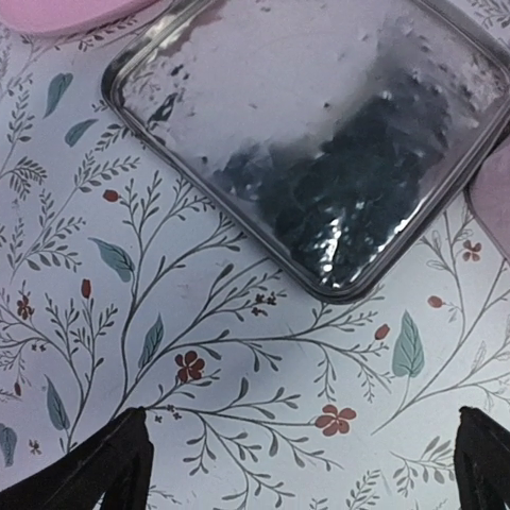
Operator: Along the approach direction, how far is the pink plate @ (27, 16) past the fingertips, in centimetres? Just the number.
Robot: 15.2
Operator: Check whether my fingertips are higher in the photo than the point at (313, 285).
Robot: no
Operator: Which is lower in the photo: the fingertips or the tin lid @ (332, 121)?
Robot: the fingertips
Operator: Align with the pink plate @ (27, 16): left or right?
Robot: left
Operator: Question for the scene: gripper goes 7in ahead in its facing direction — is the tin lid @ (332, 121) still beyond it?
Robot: no
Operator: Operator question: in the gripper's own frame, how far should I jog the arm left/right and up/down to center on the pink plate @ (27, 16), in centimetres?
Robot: left 18.9 and up 16.2
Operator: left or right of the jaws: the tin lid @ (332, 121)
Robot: right
